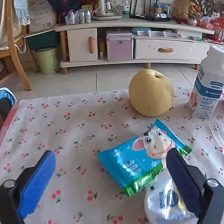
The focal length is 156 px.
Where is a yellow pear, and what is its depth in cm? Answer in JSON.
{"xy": [151, 93], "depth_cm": 23.9}
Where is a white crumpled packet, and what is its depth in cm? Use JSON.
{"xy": [163, 207], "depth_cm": 13.8}
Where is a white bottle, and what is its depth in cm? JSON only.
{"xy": [210, 86], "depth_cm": 22.2}
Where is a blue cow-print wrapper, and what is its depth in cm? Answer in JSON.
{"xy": [138, 156], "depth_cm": 19.1}
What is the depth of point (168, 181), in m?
0.165
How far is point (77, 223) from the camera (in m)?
0.143
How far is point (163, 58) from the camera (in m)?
1.284
